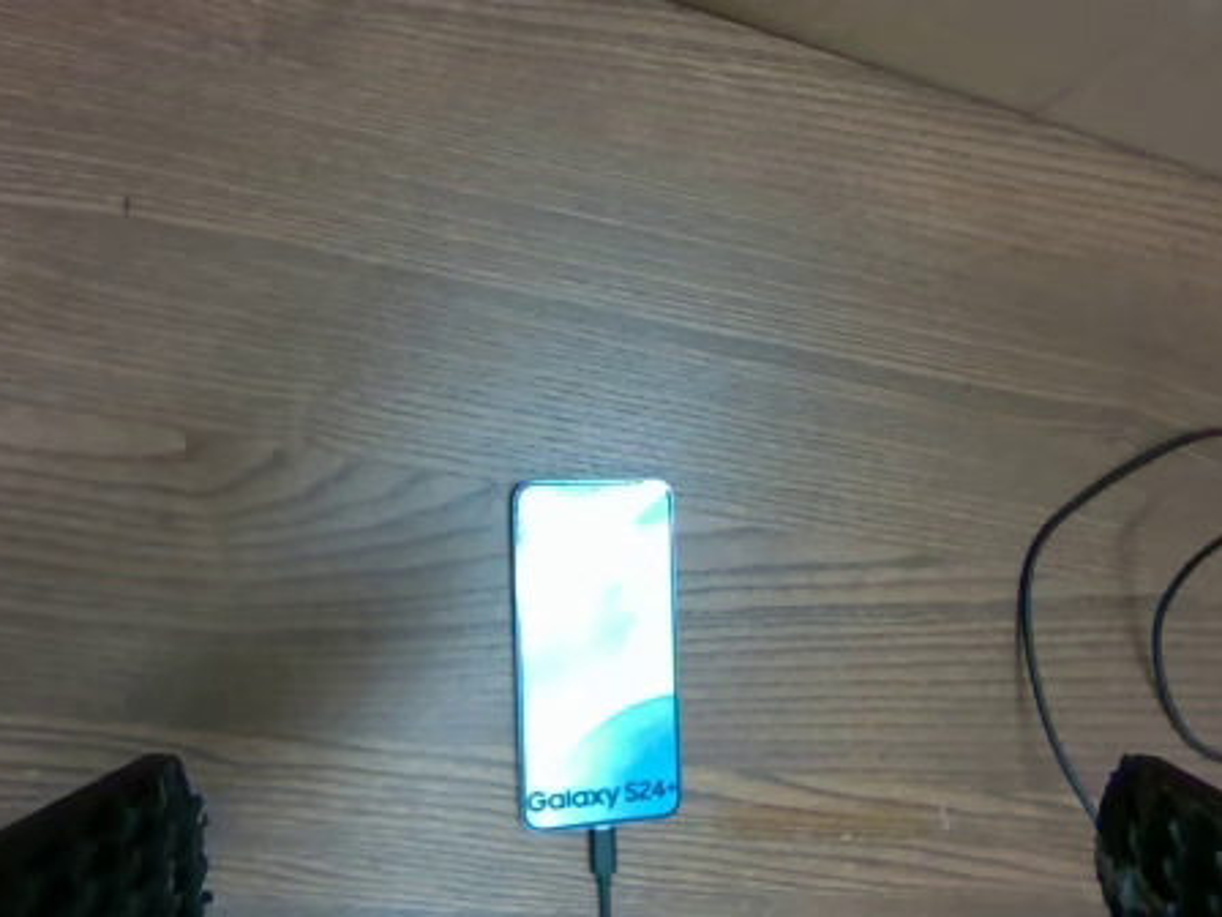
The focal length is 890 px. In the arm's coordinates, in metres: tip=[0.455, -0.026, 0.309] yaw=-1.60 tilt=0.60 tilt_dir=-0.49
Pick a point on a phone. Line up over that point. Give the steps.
Phone: at (595, 528)
Spot straight below the gripper: (414, 616)
Error right in the picture: about 0.080 m
Error up in the picture: about 0.040 m
Picture right, in the arm's axes = (cos(yaw), sin(yaw)) = (cos(-1.60), sin(-1.60)) = (-0.029, -1.000)
Picture up, in the arm's axes = (-sin(yaw), cos(yaw)) = (1.000, -0.029)
Move = error right * picture right + error up * picture up = 0.080 * (-0.029, -1.000) + 0.040 * (1.000, -0.029) = (0.038, -0.081) m
Target = tip + move = (0.455, -0.026) + (0.038, -0.081) = (0.493, -0.107) m
Distance to move = sqrt(0.038^2 + (-0.081)^2) = 0.089 m
Lined up already (within 0.02 m)? 0.089 >= 0.02, so no
